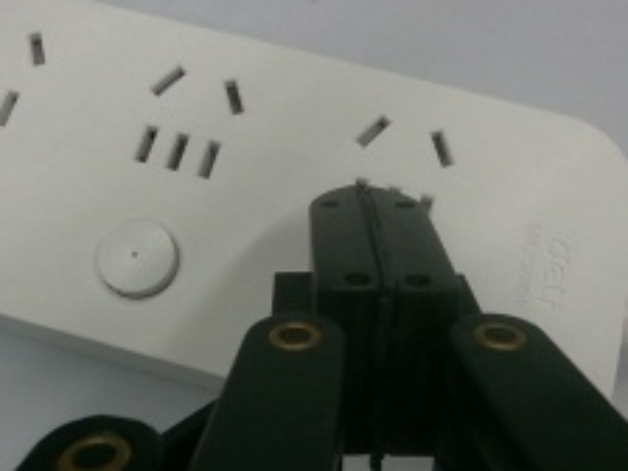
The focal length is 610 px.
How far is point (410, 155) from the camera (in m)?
0.119
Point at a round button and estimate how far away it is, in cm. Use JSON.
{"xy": [138, 250], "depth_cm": 11.1}
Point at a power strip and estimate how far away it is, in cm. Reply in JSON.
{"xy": [43, 155], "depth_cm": 11.7}
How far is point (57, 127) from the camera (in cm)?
11.9
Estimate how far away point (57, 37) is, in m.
0.124
